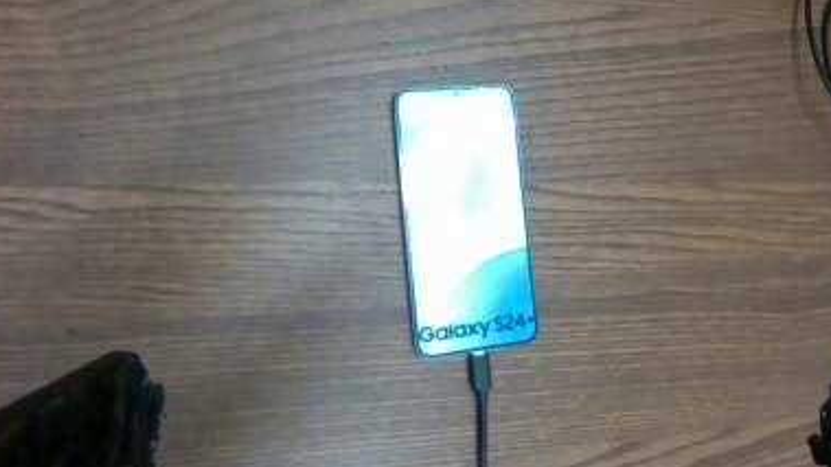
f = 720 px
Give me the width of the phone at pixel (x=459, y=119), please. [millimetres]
I'd estimate 74 millimetres.

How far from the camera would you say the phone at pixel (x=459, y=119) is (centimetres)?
43.4 centimetres from the camera.

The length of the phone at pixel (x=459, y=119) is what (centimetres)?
I'd say 15.7 centimetres.

